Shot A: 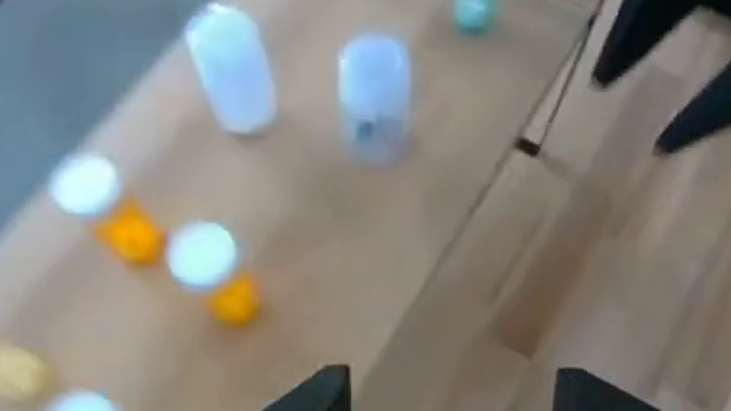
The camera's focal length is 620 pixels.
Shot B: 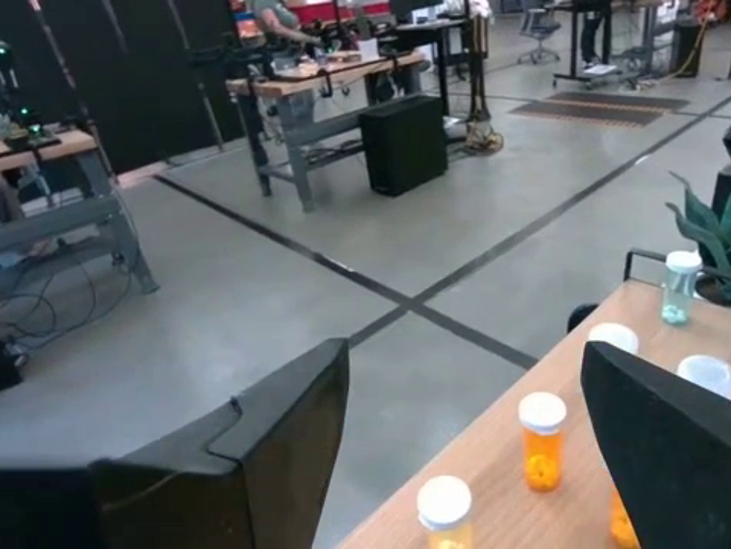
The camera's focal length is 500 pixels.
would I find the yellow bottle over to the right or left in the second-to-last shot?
left
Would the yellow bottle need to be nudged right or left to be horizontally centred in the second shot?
left
